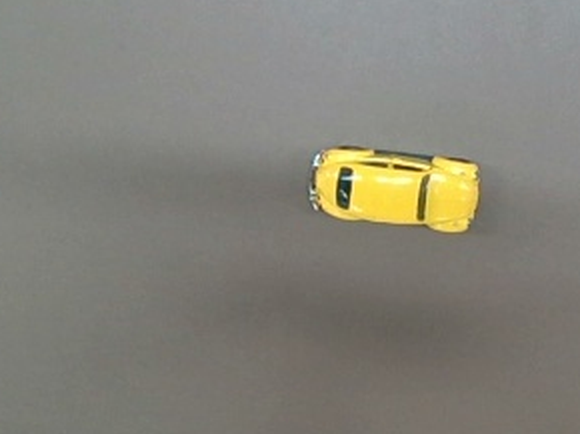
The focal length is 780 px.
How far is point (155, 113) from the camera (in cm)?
50.8
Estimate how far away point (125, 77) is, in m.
0.504
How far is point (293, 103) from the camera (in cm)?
50.8
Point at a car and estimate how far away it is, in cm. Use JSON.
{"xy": [357, 181], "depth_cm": 48.4}
